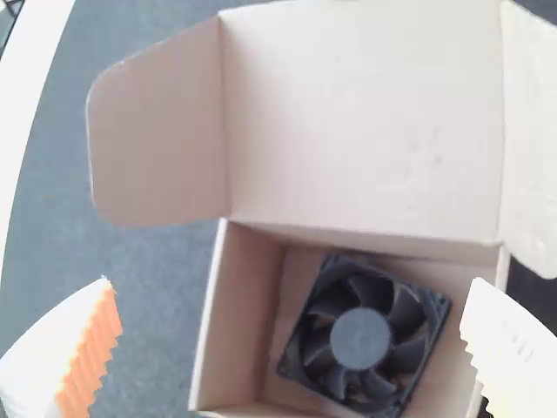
**In this photo, does the surface at (258, 16) lie less than 110 millimeters from the point the shot was taken from?**
no

**Give the depth of the surface at (500, 120) relative to the camera. A rough figure will do. Use a full sentence.**
The scene depth at the surface at (500, 120) is 204 millimeters.

**Can you see the raised lid?**
yes

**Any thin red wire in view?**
no

